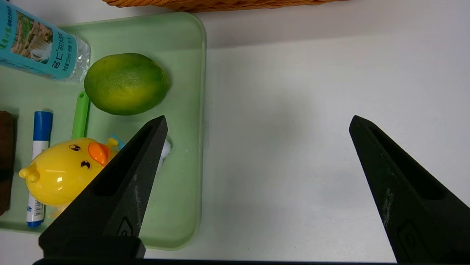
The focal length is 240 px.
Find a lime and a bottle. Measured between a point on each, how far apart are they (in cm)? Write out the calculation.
Lime: at (126, 80), depth ≈ 23.6 cm
Bottle: at (41, 50), depth ≈ 24.8 cm
Difference across the image ≈ 10.1 cm
Depth difference = 24.8 − 23.6 = 1.2 cm
Straight-line distance = √(difference across the image² + depth difference²) = √(10.1² + 1.2²) = 10.2 cm
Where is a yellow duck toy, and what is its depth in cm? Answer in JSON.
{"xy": [64, 168], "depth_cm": 17.4}
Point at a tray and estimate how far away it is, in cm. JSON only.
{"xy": [165, 37], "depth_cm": 30.1}
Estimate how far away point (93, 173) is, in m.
0.186
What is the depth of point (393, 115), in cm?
24.1
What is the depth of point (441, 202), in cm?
7.4
